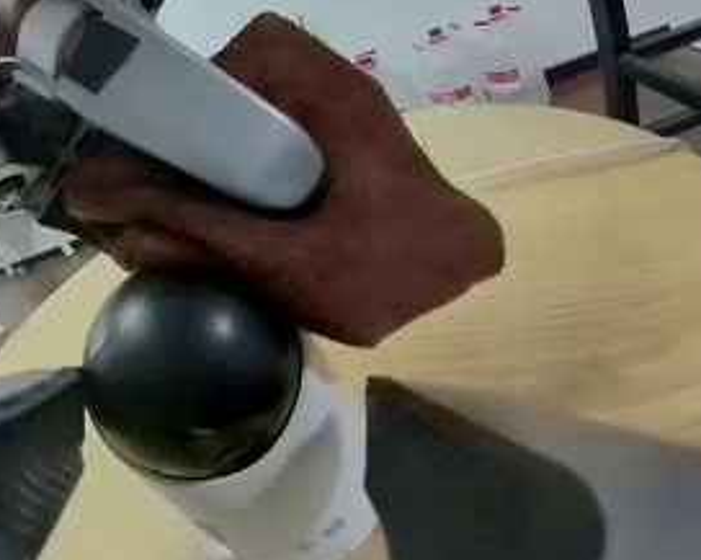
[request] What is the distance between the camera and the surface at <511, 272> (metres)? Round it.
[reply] Roughly 0.22 m.
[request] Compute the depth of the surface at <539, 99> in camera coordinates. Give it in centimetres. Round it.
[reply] I'd estimate 167 cm.
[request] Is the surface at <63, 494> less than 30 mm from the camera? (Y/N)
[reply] N
